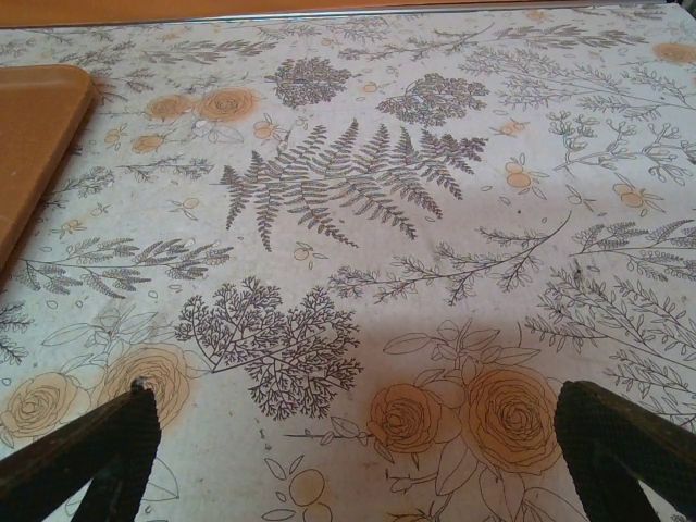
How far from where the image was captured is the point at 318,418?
0.526 feet

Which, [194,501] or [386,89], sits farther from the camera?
[386,89]

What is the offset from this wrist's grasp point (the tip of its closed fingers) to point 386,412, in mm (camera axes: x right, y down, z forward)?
(12, 24, 65)

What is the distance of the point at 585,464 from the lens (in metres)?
0.086

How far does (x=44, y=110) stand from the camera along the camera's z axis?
0.279 m

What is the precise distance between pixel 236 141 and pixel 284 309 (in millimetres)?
124

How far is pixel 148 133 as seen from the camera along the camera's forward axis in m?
0.268

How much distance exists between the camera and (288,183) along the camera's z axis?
0.235 m

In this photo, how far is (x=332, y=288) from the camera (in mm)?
194

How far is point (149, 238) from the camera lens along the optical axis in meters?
0.216

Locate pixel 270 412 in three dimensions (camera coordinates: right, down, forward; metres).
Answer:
(-0.031, 0.057, 0.162)

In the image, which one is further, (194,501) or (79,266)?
(79,266)

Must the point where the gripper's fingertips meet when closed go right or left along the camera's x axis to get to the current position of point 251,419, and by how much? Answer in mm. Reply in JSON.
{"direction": "left", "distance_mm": 39}

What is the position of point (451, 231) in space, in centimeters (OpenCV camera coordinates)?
(5.1, -1.7, 21.1)

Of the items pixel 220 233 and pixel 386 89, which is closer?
pixel 220 233

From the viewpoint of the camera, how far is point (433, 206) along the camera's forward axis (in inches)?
8.70

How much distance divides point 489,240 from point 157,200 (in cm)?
17.8

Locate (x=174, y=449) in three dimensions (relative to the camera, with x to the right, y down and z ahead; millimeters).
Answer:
(-65, 68, 156)

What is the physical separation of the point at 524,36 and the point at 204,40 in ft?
0.819

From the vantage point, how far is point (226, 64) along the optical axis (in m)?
0.312

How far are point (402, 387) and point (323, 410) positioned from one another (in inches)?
1.26

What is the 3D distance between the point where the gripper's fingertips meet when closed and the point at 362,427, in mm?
68

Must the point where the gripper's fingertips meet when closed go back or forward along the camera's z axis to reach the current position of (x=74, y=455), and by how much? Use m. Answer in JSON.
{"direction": "back", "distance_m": 0.027}

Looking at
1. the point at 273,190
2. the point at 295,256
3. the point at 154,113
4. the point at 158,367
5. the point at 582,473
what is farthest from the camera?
the point at 154,113

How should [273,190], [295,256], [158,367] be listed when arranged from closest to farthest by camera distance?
[158,367] → [295,256] → [273,190]

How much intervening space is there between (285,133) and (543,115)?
0.527 feet

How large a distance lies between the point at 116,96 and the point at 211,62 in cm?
7.2
